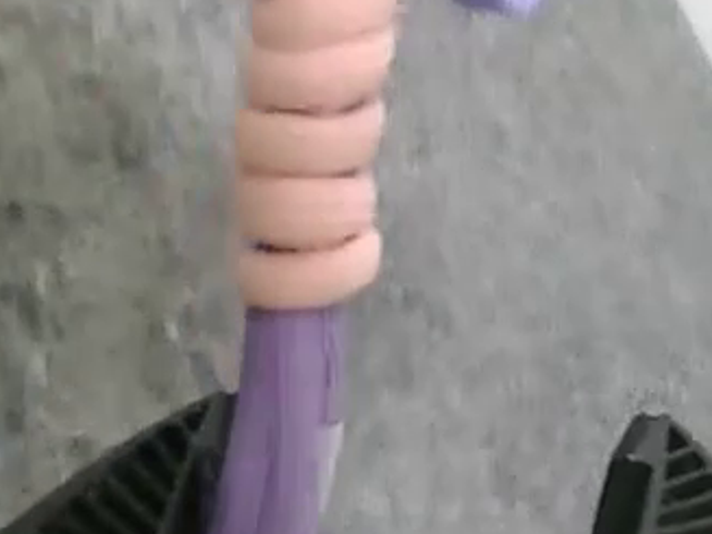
Query: What is the distance between the camera and pixel <702, 51>?
Result: The camera is 483 mm from pixel <702, 51>.
Query: Distance from camera to pixel <188, 192>: does it exceed 690 mm? (yes/no)
Result: no
Query: Let me know the depth of pixel <40, 90>.
Result: Around 265 mm.
Query: Estimate the extra distance from the camera to pixel <678, 249> compared with pixel <384, 177>.
Result: Pixel <678, 249> is farther by 87 mm.
Query: the depth at pixel <625, 238>?
Result: Roughly 398 mm.
